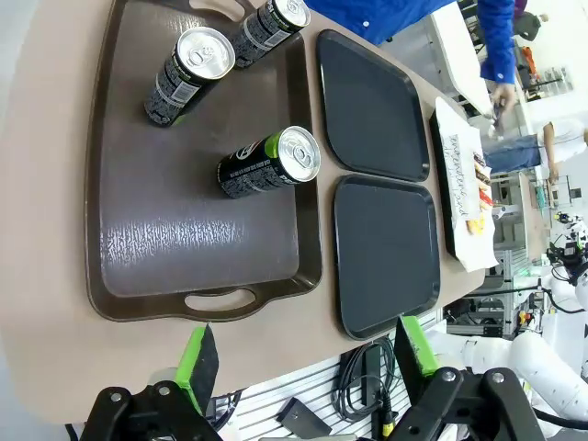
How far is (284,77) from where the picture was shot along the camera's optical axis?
460 mm

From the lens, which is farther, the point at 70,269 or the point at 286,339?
the point at 286,339

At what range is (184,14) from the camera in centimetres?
35.8

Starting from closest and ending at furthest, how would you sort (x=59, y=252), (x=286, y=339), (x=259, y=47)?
(x=59, y=252) < (x=259, y=47) < (x=286, y=339)

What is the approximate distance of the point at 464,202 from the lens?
75.1 cm

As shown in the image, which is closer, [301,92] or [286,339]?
[286,339]

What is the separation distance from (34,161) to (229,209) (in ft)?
0.748

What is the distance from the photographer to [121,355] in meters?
0.291

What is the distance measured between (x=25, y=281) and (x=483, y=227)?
1.006 meters

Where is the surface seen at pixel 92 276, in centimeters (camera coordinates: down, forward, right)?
(4.9, 27.8, -19.4)

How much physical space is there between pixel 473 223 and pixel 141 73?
82.4 centimetres

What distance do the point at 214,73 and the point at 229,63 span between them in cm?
1.9

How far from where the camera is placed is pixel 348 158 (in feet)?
1.764

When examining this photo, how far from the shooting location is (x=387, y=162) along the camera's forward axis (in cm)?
61.1

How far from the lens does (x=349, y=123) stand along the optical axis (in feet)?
1.798

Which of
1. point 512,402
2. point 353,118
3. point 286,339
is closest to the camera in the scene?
point 512,402

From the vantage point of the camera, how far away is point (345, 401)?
69.1cm

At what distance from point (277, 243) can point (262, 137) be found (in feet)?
0.460

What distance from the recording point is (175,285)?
13.34 inches

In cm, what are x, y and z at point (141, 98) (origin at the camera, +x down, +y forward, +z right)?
(-14.0, 32.5, -16.9)

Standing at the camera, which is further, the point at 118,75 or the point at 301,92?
the point at 301,92

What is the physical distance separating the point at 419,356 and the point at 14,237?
33.3 centimetres

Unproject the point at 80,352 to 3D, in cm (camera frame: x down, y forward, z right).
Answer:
(12.6, 26.4, -21.0)
